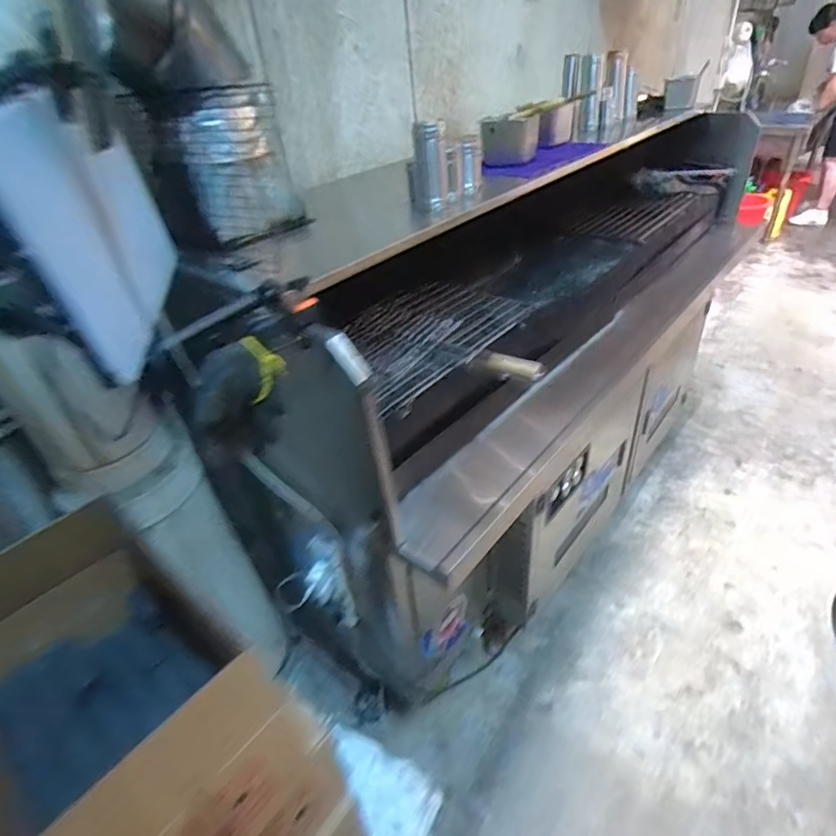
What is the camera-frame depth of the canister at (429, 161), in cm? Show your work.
Edges: (428, 122), (433, 211)
Real span across the line of sight ≈ 17.2 cm
Span in pixels = sqrt((433 - 428)^2 + (211 - 122)^2) = 89 px
Focal length ≈ 520 px
Distance = focal length * real span / span in pixels = 520 * 17.2 / 89 = 100.5 cm
